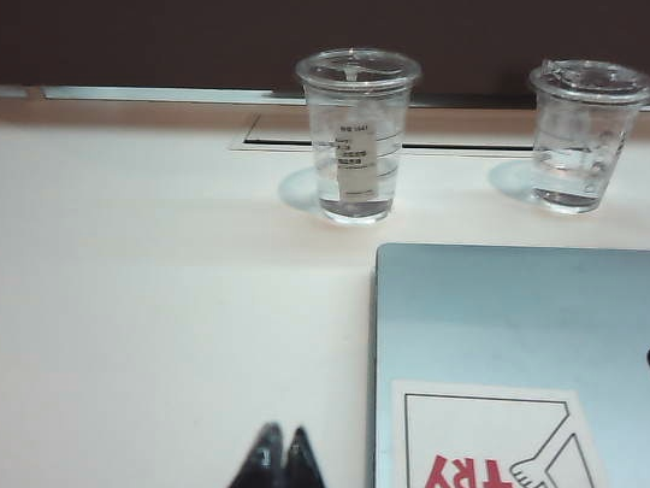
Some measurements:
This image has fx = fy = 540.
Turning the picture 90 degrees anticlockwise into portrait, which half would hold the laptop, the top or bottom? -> top
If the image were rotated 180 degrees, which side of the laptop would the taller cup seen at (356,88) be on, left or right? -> right
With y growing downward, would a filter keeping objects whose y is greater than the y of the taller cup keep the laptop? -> yes
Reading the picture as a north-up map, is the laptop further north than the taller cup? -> no
